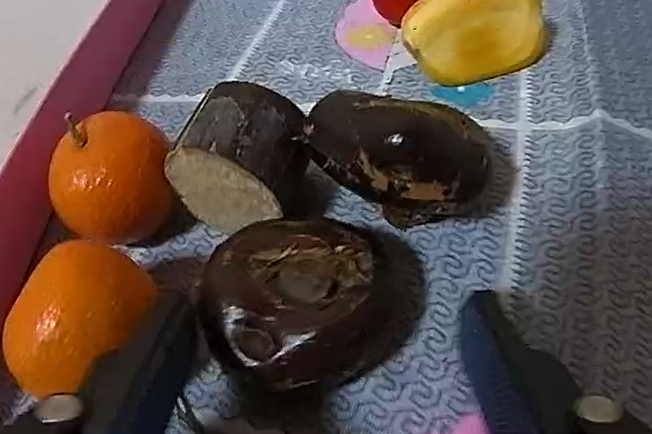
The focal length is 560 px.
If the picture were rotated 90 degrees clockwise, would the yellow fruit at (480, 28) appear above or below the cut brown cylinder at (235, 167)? below
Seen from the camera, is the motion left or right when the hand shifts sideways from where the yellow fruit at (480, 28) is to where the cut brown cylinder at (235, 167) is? left
